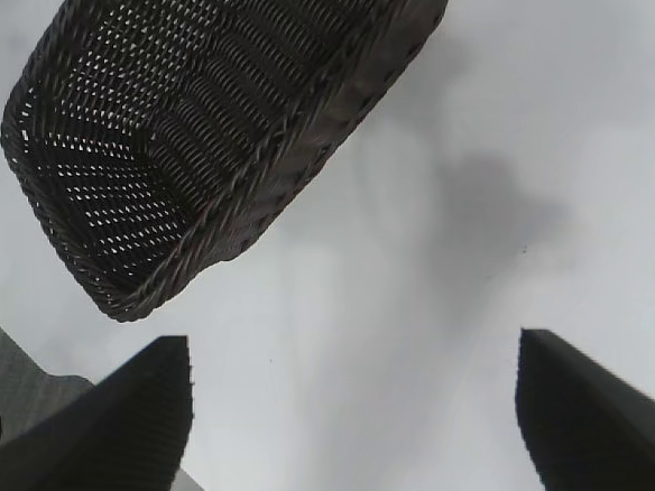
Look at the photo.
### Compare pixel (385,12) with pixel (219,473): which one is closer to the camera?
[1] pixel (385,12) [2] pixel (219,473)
1

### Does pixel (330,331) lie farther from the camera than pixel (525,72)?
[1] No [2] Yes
2

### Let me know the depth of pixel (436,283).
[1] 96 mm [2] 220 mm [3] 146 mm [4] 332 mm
4

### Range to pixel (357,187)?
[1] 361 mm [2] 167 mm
1

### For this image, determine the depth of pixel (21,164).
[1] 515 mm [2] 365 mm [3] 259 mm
2

